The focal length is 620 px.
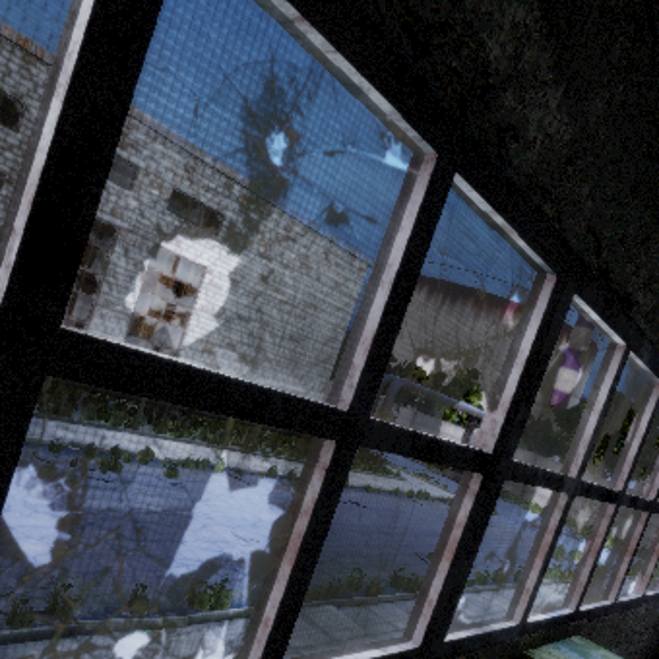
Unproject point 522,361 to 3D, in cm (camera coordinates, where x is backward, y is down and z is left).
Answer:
(-344, 19, -108)

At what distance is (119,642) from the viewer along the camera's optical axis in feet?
24.6

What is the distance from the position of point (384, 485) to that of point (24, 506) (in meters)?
20.1

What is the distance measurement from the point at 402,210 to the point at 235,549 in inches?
452

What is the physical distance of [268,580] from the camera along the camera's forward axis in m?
2.44

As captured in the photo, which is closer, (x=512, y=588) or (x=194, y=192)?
(x=512, y=588)

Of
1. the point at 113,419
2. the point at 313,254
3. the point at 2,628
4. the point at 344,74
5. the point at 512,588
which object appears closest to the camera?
the point at 344,74

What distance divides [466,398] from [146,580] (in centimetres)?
4565

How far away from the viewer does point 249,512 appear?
1590 cm

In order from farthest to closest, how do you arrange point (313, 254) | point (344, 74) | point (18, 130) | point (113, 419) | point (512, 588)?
point (313, 254) → point (18, 130) → point (113, 419) → point (512, 588) → point (344, 74)

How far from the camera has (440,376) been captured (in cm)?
5983

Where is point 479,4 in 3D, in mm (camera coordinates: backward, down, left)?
(-2443, -1143, -551)

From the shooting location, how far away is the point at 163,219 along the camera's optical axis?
28073 millimetres

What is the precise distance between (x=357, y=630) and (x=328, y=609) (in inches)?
27.5

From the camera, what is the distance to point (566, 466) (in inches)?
177

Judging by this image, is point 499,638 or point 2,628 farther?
point 2,628

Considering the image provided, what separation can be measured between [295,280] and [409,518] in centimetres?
1560

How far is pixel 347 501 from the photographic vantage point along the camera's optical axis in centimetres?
2184

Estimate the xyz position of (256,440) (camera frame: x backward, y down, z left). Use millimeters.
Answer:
(-26883, 4991, 3138)

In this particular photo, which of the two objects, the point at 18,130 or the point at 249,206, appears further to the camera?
the point at 249,206

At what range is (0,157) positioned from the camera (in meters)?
23.4

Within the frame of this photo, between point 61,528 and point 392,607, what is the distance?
6.58 meters

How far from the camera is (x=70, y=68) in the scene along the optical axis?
1.54 meters
